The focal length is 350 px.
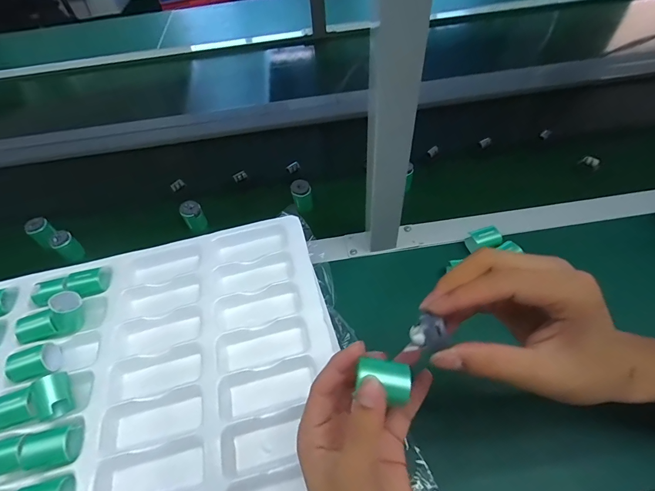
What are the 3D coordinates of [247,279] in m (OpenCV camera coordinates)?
(-0.093, 0.040, 0.405)

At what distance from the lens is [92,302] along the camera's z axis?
0.397m

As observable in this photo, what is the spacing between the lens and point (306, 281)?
39.1cm

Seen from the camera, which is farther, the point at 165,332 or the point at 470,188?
the point at 470,188

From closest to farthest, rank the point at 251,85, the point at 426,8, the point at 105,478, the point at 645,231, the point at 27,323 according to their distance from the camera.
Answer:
the point at 426,8, the point at 105,478, the point at 27,323, the point at 645,231, the point at 251,85

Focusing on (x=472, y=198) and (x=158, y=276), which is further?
(x=472, y=198)

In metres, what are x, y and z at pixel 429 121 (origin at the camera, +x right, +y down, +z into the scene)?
(0.235, -0.286, 0.804)

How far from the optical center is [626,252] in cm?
46.8

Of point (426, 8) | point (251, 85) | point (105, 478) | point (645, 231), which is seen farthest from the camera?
point (251, 85)

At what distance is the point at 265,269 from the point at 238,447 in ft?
0.595

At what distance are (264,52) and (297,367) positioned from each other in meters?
0.841

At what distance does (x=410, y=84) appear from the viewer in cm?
30.9

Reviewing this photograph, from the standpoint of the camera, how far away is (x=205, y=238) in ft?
1.427

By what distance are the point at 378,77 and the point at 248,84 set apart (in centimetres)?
59.0

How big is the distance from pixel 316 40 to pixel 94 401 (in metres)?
0.941

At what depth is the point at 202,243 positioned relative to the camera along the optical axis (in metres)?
0.432

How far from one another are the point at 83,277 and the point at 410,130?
40.0 cm

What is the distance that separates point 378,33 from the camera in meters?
0.302

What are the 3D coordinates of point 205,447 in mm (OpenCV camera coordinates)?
(-106, 176, 303)

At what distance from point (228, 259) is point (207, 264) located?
0.083 feet

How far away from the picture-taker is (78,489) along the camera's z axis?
29.1 centimetres

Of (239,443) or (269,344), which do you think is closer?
(239,443)

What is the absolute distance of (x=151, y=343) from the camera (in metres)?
0.367
